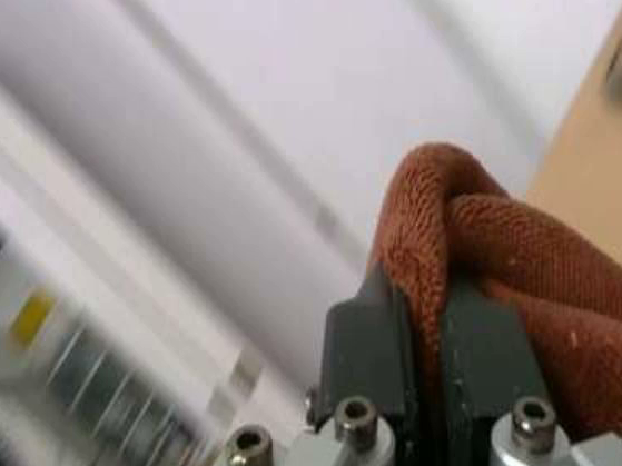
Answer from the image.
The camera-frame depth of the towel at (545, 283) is 12.8 cm.
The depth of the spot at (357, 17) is 113.0 cm.
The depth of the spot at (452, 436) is 9.5 cm.
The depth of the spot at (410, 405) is 9.5 cm.
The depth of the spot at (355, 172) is 117.3 cm.
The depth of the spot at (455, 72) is 112.4 cm.
